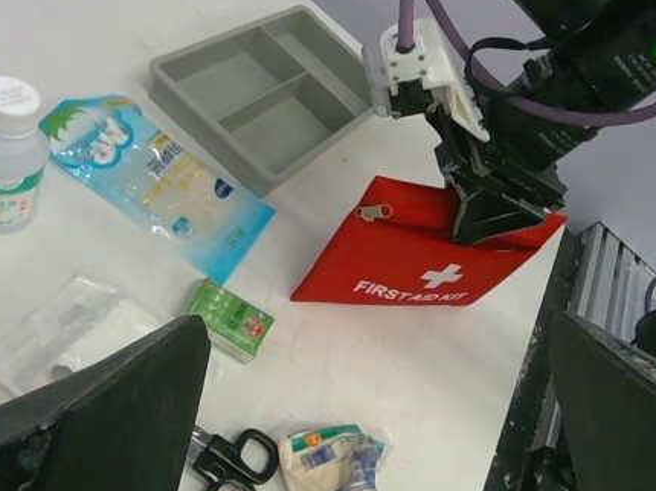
Query: Moving the red first-aid pouch toward the white bottle: is that a move to the left or to the right in this view?
a) right
b) left
Result: b)
Query: To line up with the gripper, should the printed plastic packet at pixel 330,464 travel right or left across the picture?
a) left
b) right
Result: b)
Query: If the robot picked up the blue packet at pixel 106,142, would it need to carry it left or right to reach the red first-aid pouch?
a) left
b) right
Result: b)
Query: To land on the red first-aid pouch, should the white bottle move up or down on screen?
a) up
b) down
Result: b)
Query: is the white bottle down or up from the printed plastic packet at pixel 330,464 in the photo? pick one
a) down
b) up
Result: b)
Query: Quick check: if the gripper pushes 30 millimeters straight ahead, do the fingertips go beyond the printed plastic packet at pixel 330,464?
a) No
b) Yes
Result: a)
